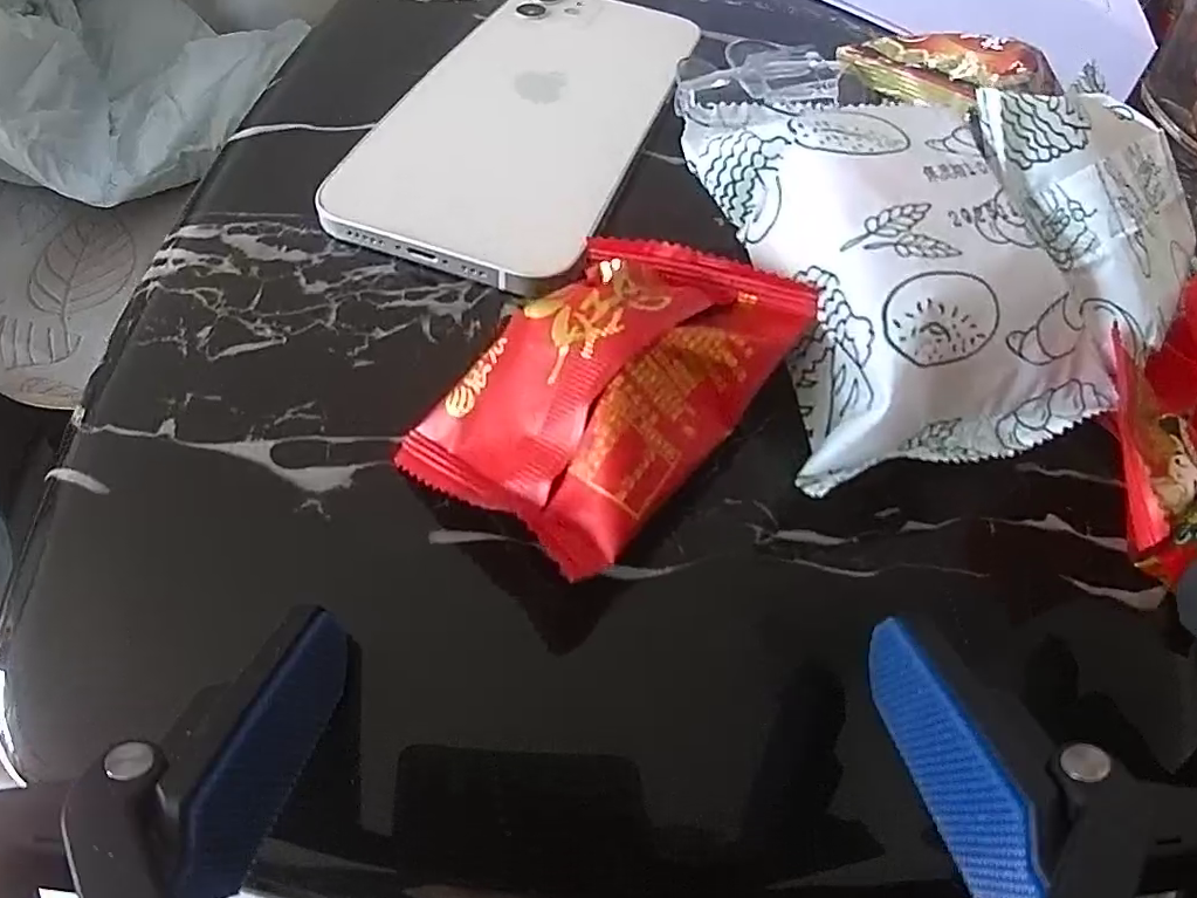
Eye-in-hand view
Prompt: Is the list [the red snack packet seen at (688,371), the white phone] already sorted by image x from largest to smallest, with x growing rightward?
Response: yes

Prompt: In a pixel editor, which arrow, left or right, would you hold to drag a marker placed on the red snack packet seen at (688,371) over to the white phone?
Response: left

